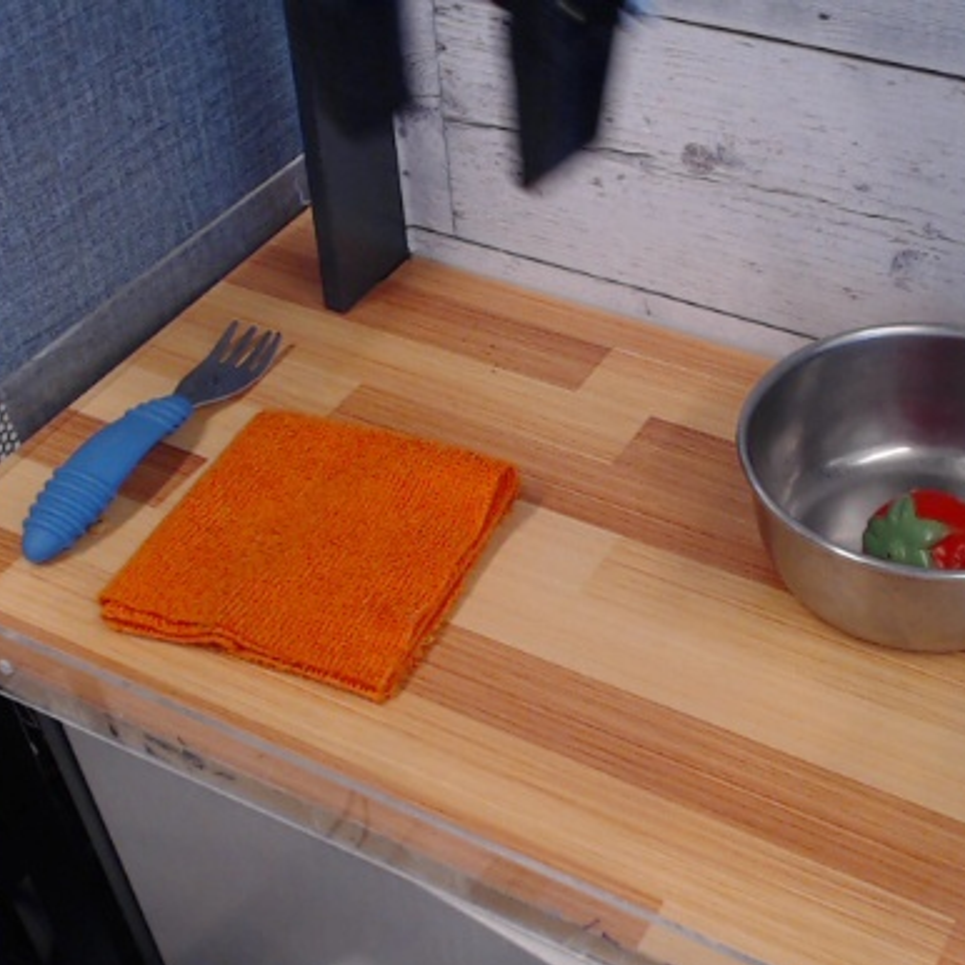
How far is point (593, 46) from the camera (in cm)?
32.3
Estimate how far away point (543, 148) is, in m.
0.332
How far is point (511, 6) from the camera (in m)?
0.313
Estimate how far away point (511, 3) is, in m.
0.313
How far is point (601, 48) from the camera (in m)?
0.336
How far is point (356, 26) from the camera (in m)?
0.355
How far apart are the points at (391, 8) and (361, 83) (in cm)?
1.9
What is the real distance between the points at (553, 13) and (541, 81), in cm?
1.5
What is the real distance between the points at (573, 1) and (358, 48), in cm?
7.1
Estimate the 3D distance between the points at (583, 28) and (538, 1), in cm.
1.3
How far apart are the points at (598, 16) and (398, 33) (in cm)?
7.5
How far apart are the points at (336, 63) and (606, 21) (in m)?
0.075
